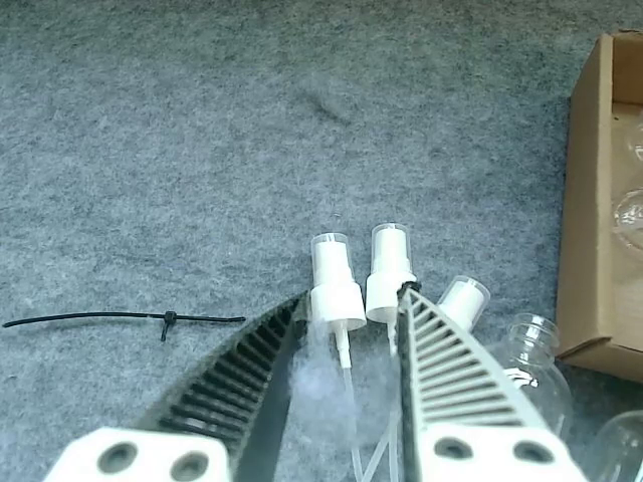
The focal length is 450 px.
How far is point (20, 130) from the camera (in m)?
0.262
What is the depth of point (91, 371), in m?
0.201
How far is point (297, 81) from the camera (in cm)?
26.4
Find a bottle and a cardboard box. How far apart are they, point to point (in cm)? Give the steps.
Bottle: pixel (525, 350), depth: about 17.1 cm
Cardboard box: pixel (599, 310), depth: about 15.8 cm
Difference in the image plane: about 2.6 cm
Depth difference = 17.1 - 15.8 = 1.3 cm
Total distance = sqrt(difference in the image plane^2 + depth difference^2) = sqrt(2.6^2 + 1.3^2) = 2.9 cm
